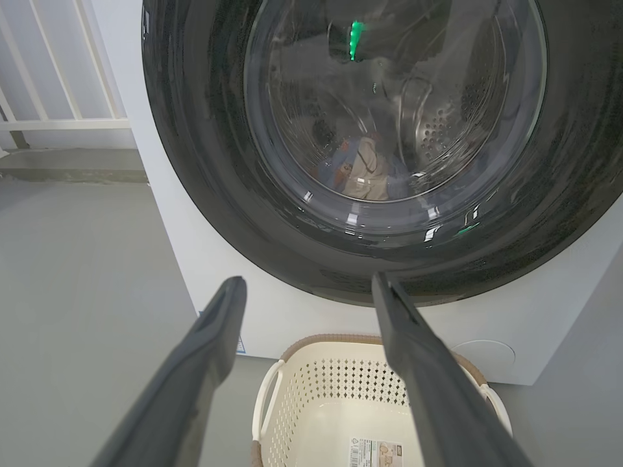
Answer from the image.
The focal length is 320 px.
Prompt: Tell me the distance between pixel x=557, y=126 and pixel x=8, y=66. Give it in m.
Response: Around 1.746 metres

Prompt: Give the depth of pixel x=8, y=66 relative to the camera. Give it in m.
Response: Around 1.161 metres

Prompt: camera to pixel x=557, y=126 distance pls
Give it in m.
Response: Around 0.257 metres

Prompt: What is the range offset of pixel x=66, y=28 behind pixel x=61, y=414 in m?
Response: Around 0.480 metres

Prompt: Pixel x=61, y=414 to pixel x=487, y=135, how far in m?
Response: Around 0.782 metres

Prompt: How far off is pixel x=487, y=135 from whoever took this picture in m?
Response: Around 0.316 metres

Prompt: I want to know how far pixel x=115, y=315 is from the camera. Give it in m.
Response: Around 0.737 metres

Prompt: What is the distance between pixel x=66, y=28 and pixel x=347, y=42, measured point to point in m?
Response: Around 1.246 metres

